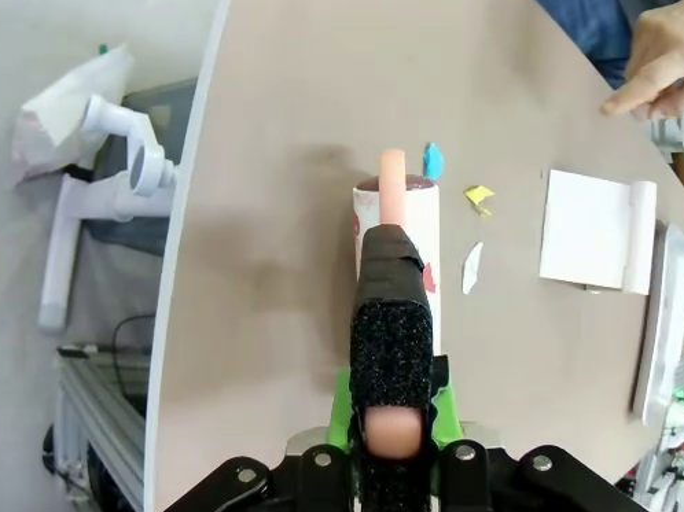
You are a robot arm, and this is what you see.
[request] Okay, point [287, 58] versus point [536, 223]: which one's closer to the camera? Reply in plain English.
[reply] Point [287, 58] is closer.
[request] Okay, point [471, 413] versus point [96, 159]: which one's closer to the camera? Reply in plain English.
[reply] Point [471, 413] is closer.
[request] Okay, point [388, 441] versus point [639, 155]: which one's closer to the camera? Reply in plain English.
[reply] Point [388, 441] is closer.
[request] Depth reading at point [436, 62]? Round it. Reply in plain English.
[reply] I'd say 32 cm.
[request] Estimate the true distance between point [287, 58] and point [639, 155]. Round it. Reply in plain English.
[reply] Roughly 64 cm in a straight line.
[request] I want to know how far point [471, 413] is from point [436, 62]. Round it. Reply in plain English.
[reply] Somewhere around 27 cm.
